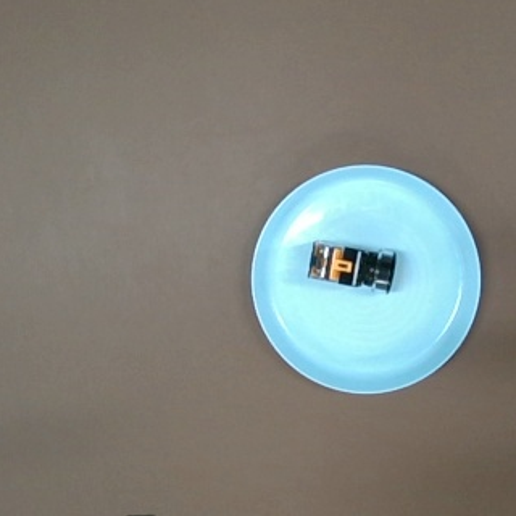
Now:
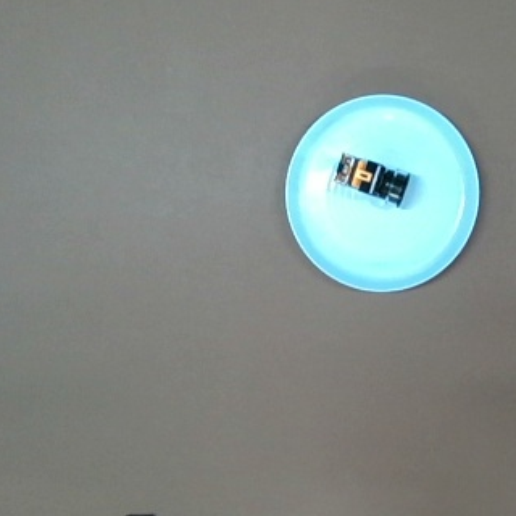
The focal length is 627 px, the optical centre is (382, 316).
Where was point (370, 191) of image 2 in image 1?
[352, 282]
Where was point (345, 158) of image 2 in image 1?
[318, 248]
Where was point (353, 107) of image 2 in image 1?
[319, 184]
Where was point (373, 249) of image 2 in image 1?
[365, 342]
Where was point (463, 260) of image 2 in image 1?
[471, 338]
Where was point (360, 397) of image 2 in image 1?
[376, 509]
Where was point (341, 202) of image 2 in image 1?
[319, 297]
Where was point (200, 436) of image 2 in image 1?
out of view
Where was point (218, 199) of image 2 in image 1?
[175, 311]
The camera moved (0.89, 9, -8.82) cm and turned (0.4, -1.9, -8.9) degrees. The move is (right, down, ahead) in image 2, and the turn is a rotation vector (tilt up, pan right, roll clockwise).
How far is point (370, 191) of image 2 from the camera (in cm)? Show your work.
Match in image 1: (352, 282)
Lens distortion: small
Without the rotation = (352, 282) rotated by (-0.4, 1.9, 8.9) degrees = (378, 284)
Shift in y = 284 - 191 = 93 px
Pixels from centre = 284 - 316 = -32 px
Depth = (focal length × move down - pixels from centre × move ahead) / shift = (627 × 9 - (-32) × (-8.82)) / 93 = (5643 - 282.24) / 93 = 5360.76 / 93 = 57.6 cm
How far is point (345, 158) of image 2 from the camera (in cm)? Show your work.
Match in image 1: (318, 248)
Lens distortion: small
Without the rotation = (318, 248) rotated by (-0.4, 1.9, 8.9) degrees = (350, 245)
Shift in y = 245 - 158 = 87 px
Pixels from centre = 245 - 316 = -71 px
Depth = (focal length × move down - pixels from centre × move ahead) / shift = (627 × 9 - (-71) × (-8.82)) / 87 = (5643 - 626.22) / 87 = 5016.78 / 87 = 57.7 cm
